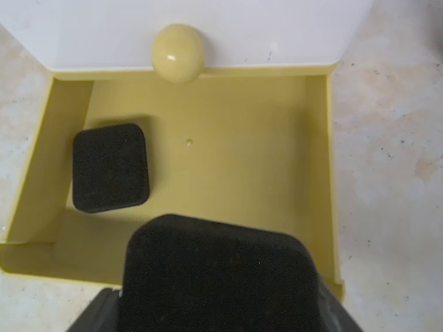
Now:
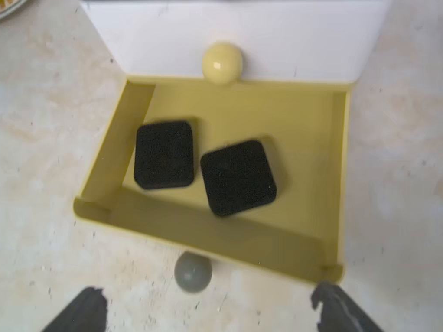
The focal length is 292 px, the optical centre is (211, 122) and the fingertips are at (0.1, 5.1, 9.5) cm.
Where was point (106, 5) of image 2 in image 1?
out of view
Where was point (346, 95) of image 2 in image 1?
[327, 78]
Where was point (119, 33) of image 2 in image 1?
[27, 18]
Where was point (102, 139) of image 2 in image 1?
[31, 153]
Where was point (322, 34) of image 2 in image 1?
[308, 11]
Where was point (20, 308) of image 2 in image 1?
out of view
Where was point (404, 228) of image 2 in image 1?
[388, 216]
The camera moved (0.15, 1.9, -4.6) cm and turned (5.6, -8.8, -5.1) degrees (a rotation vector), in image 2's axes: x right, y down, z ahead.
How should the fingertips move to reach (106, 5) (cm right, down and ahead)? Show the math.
Same point in image 1: out of view, so can't triangulate
Depth by eye ≈ 18.4 cm
Right of the camera ≈ -6.6 cm
Down from the camera ≈ -6.9 cm
Offset = (right, down, depth) - fingertips = (-6.6, -6.9, 18.4) - (0.1, 5.1, 9.5) = (-6.7, -12.0, 8.9) cm
Between the fingers? no
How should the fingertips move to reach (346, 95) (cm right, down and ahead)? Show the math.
Same point in image 1: (327, 78)
Lens distortion: small
Without the rotation = (327, 78) rotated by (-5.6, 8.8, 5.1) degrees = (384, 118)
Disparity in x = 384 - 346 = 38 px
Pixels from centre = 384 - 211 = 173 px
Depth = (focal length × move right - pixels from centre × move ahead) / disparity = (292 × 0.15 - 173 × (-4.6)) / 38 = (43.8 - (-795.8)) / 38 = 839.6 / 38 = 22.1 cm
Right of the camera = (x - centre x) × depth / focal length = (346 - 211) × 22.1 / 292 = 10.2 cm
Down from the camera = (y - centre y) × depth / focal length = (95 - 122) × 22.1 / 292 = -2.0 cm
Offset = (right, down, depth) - fingertips = (10.2, -2.0, 22.1) - (0.1, 5.1, 9.5) = (10.1, -7.1, 12.6) cm
Between the fingers? no
